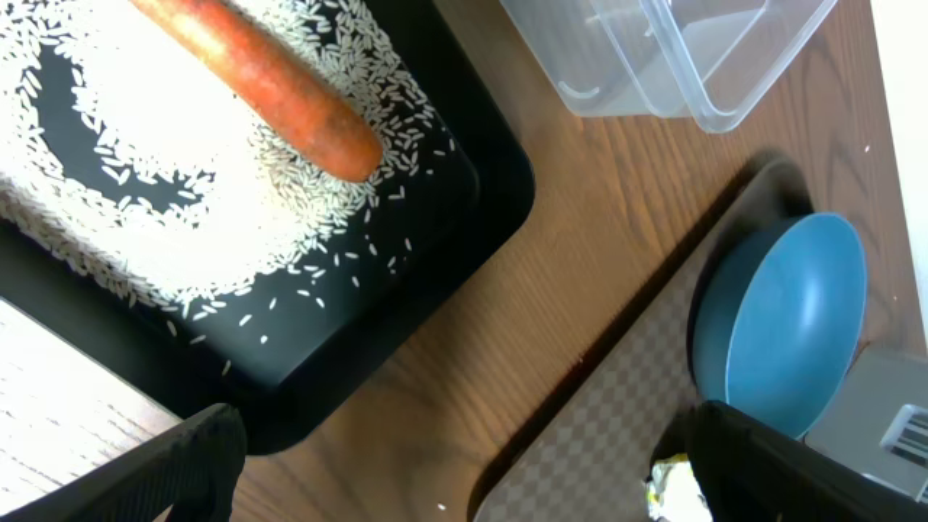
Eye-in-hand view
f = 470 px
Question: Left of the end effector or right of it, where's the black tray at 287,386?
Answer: Left.

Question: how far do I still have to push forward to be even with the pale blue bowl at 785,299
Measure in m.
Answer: 0.298 meters forward.

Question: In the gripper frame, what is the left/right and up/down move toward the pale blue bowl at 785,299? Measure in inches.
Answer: Move the gripper 11.4 inches right and 5.7 inches down.

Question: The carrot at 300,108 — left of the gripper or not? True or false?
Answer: True

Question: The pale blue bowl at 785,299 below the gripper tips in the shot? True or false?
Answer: False.

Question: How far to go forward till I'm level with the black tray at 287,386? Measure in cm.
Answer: Approx. 10.9 centimeters.

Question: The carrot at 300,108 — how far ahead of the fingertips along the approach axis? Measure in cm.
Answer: That'd be 12.5 centimeters.

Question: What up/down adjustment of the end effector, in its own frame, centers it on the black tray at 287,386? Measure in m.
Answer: The up/down offset of the black tray at 287,386 from the tool axis, in the tool frame, is 0.084 meters down.

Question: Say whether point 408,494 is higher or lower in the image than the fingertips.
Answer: Point 408,494 is lower in the image.

